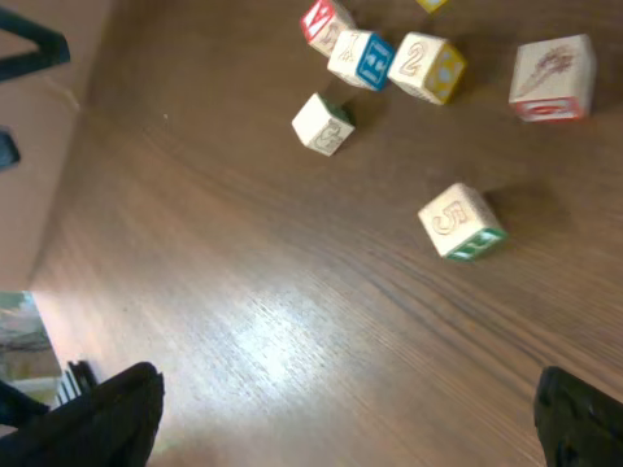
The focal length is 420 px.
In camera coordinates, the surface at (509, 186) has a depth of 23.2 centimeters.
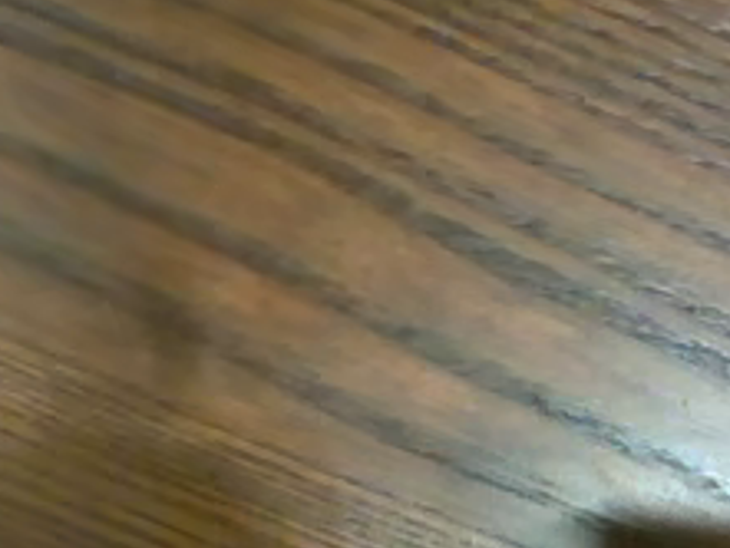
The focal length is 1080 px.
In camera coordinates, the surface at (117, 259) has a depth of 10.6 centimeters.
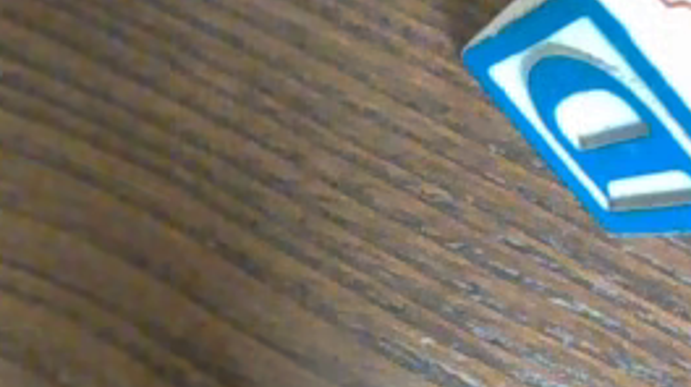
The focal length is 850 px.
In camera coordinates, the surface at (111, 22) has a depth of 10.4 centimeters.
